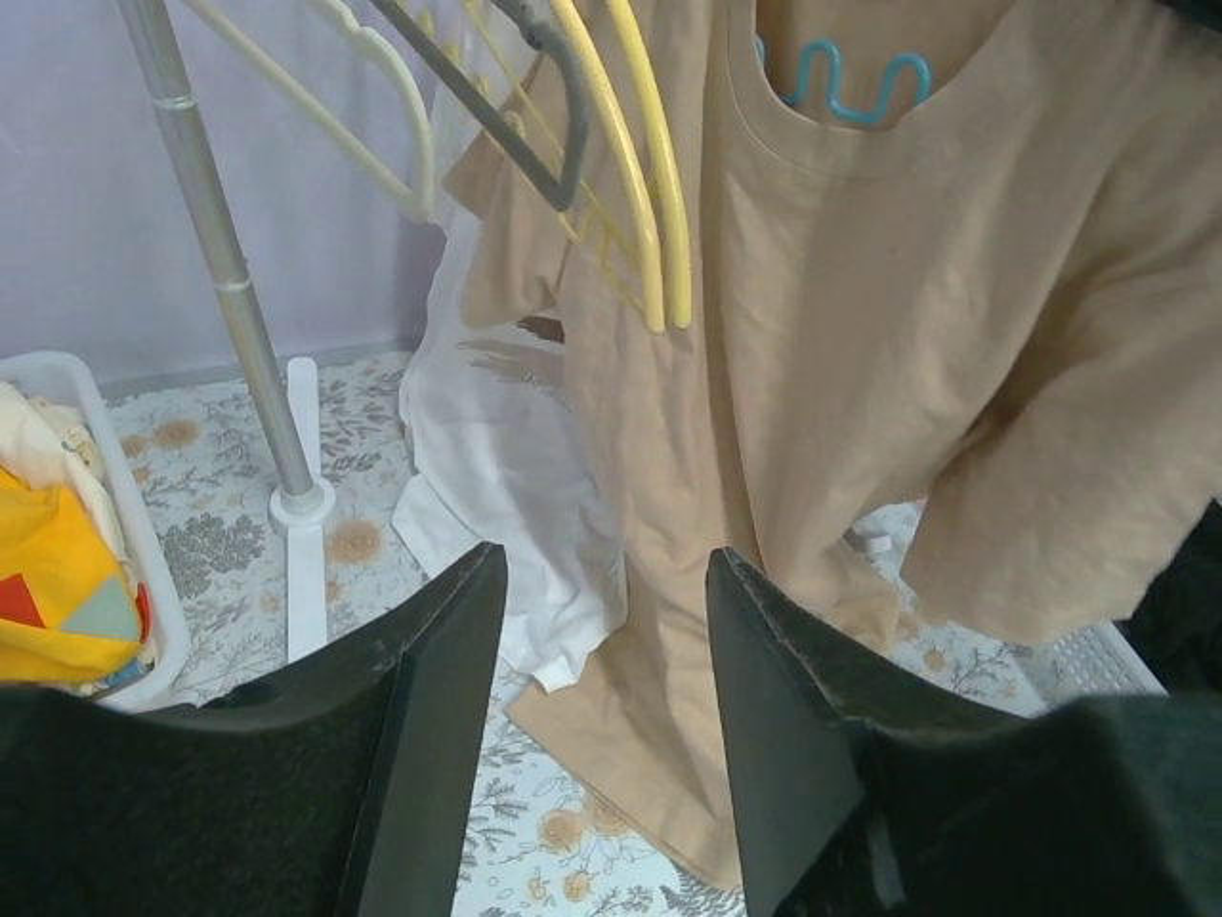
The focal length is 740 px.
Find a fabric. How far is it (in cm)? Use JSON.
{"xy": [503, 476], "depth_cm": 70.8}
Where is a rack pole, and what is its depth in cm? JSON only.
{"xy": [277, 419], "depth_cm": 56.7}
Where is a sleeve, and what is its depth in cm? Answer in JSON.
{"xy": [1054, 520], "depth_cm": 38.3}
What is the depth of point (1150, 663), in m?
0.66
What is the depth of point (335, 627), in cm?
60.4
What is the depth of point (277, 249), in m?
0.71
